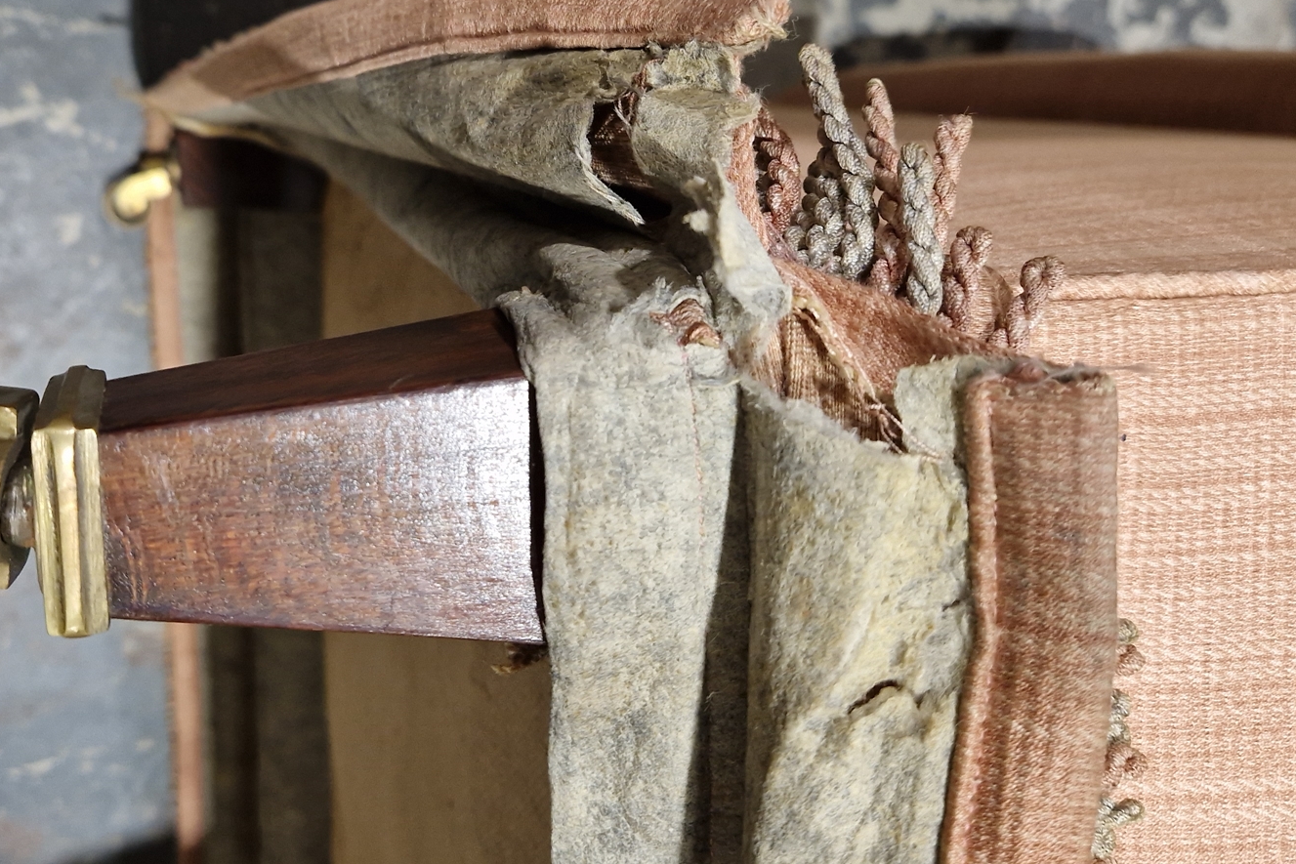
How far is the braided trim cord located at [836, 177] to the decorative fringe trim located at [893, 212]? 0.5 in
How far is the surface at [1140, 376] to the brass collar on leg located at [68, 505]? 6.6 in
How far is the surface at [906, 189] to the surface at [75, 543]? 5.4 in
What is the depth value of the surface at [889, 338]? 8.1 in
